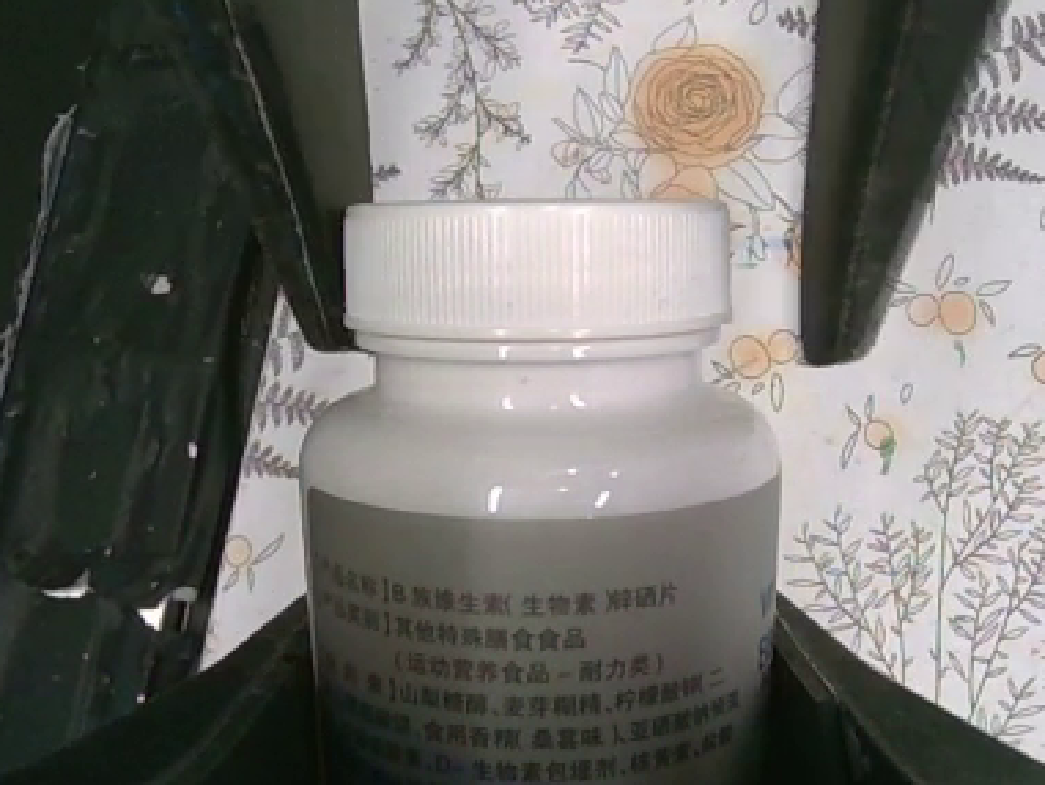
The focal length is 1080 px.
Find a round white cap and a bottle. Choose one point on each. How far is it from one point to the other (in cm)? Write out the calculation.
Round white cap: pixel (615, 264), depth ≈ 9.4 cm
Bottle: pixel (541, 509), depth ≈ 9.2 cm
Gap across the image ≈ 2.2 cm
Depth gap = 9.4 − 9.2 = 0.2 cm
Distance = √(gap across the image² + depth gap²) = √(2.2² + 0.2²) = 2.2 cm
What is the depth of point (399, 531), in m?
0.095
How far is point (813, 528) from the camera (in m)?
0.299
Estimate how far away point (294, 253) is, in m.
0.106
